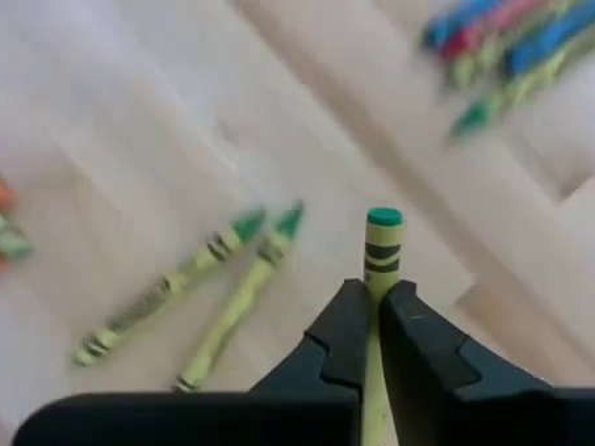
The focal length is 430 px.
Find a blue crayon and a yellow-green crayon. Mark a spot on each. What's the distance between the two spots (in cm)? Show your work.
Blue crayon: pixel (544, 41), depth ≈ 15.9 cm
Yellow-green crayon: pixel (229, 240), depth ≈ 16.1 cm
Offset across the image ≈ 14.1 cm
Depth offset = 16.1 - 15.9 = 0.2 cm
Distance = √(offset across the image² + depth offset²) = √(14.1² + 0.2²) = 14.1 cm
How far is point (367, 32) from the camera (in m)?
0.17
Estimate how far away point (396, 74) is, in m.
0.17
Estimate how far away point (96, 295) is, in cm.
16.6
